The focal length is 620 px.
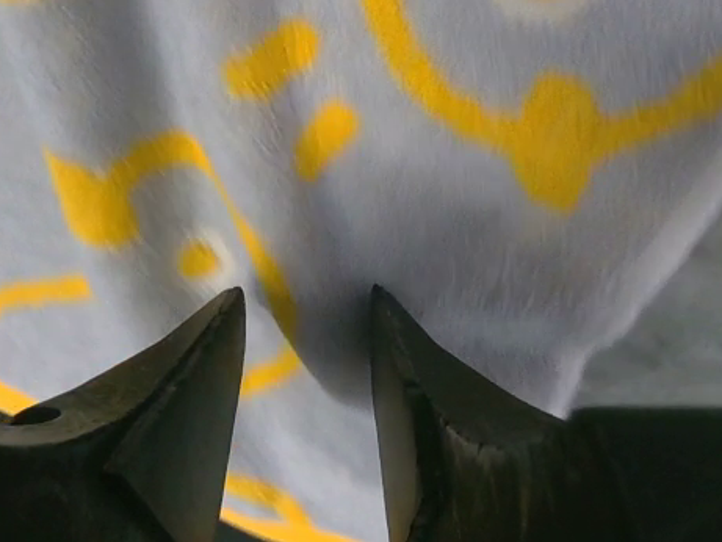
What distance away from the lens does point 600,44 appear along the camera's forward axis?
11.2cm

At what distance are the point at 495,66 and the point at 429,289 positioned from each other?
5.6cm

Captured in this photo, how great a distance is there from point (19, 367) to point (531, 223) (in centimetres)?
17.0

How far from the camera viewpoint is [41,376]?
20.1 centimetres

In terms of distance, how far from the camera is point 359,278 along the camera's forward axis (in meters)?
0.153

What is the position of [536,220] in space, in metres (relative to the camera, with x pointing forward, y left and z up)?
(0.135, -0.038, 0.011)

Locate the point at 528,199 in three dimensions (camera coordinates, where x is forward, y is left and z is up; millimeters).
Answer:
(132, -36, 15)

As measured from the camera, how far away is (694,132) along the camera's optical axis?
0.386 ft

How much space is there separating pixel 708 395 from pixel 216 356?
11.7 cm

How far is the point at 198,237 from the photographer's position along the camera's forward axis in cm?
15.7

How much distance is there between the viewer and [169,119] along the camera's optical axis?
139mm

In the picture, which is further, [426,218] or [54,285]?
[54,285]

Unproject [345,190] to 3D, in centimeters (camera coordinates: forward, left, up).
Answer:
(14.0, 0.4, 1.9)

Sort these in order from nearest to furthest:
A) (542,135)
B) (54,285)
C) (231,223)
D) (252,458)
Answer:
(542,135) → (231,223) → (54,285) → (252,458)

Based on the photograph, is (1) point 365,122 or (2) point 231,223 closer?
(1) point 365,122

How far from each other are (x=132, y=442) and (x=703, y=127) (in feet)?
0.367

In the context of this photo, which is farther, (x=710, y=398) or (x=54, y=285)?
(x=54, y=285)

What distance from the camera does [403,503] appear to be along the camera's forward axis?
3.45 inches

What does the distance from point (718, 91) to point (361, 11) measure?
6.7 centimetres

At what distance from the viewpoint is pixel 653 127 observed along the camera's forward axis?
0.389ft

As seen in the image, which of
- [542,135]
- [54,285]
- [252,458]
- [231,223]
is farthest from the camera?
[252,458]

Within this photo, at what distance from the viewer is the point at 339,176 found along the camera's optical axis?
13.8 centimetres

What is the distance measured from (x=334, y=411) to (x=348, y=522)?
48mm
